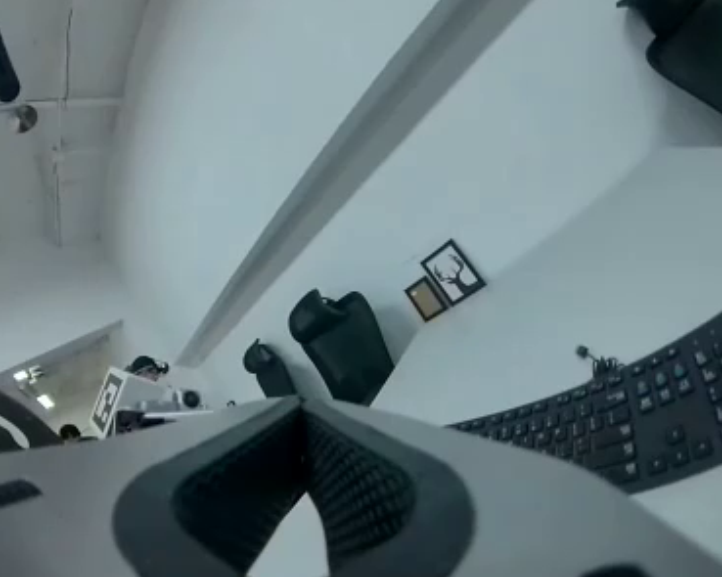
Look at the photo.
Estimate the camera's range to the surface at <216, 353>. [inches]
85.6
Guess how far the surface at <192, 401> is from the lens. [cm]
26.7
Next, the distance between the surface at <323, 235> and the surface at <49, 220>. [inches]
107.6
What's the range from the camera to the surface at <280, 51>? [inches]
33.8
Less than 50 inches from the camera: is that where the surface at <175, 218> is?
No.
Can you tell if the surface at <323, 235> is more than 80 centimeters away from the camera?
Yes.
